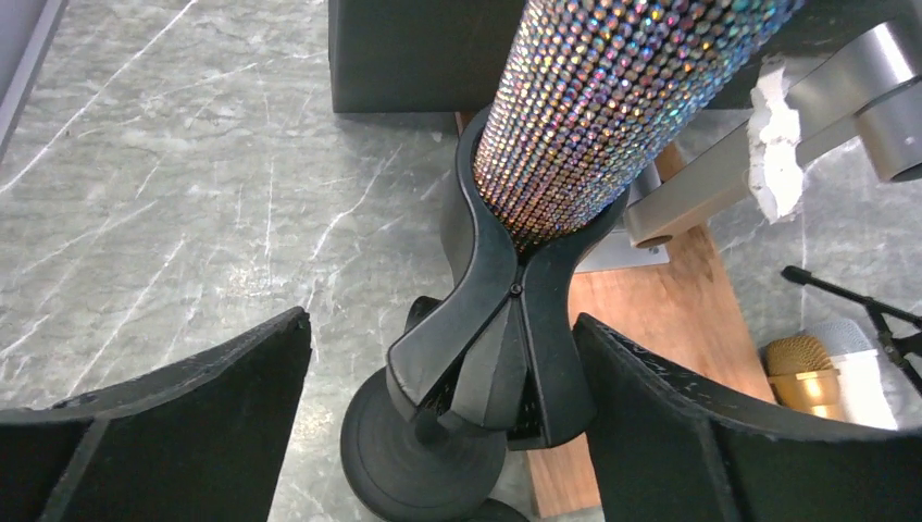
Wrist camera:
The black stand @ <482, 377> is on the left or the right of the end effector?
Right

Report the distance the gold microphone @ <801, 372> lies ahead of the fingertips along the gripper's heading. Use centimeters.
8.7 cm

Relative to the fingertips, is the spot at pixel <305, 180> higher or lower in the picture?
Higher

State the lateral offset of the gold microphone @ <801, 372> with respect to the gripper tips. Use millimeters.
Right 276 mm

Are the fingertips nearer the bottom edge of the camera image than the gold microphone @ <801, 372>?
No

